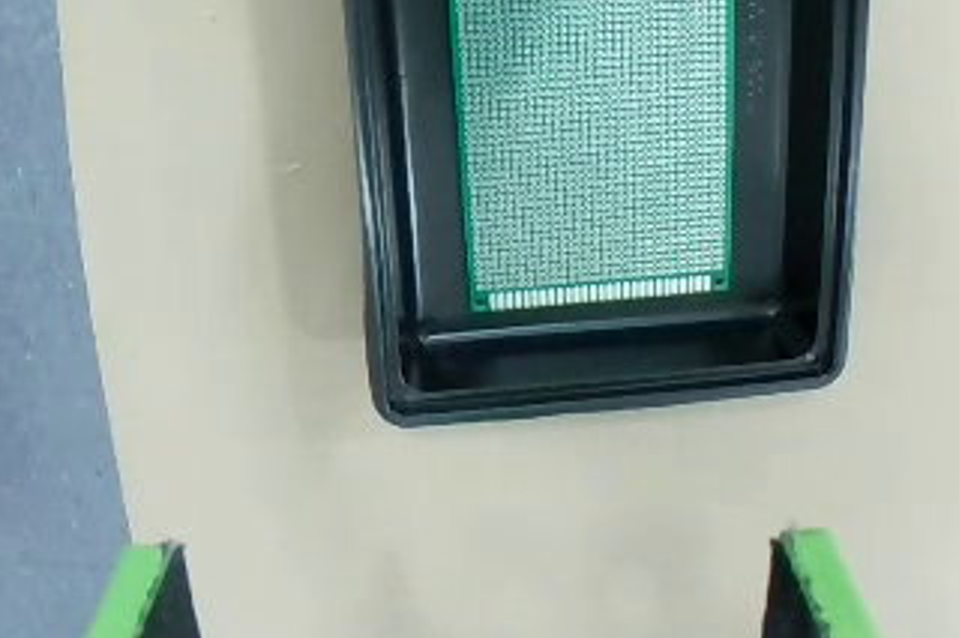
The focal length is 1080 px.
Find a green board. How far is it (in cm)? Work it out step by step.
Position in the image: (588, 4)
Opposite edges: (458, 110), (733, 93)
Span in pixels = √((733 − 458)² + (110 − 93)²) = 276 px
Physical span ≈ 7.9 cm
Distance from the camera = focal length × physical span / span in pixels = 1080 × 7.9 / 276 = 30.9 cm
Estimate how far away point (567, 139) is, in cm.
30.4
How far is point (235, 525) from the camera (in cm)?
35.1
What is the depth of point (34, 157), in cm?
118.6
